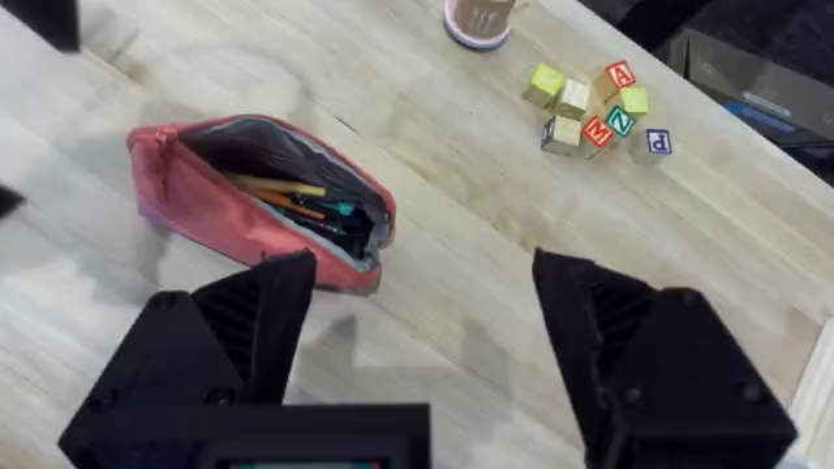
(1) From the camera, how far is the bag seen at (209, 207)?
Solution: 36.6 cm.
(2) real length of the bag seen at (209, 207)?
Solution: 22.6 cm.
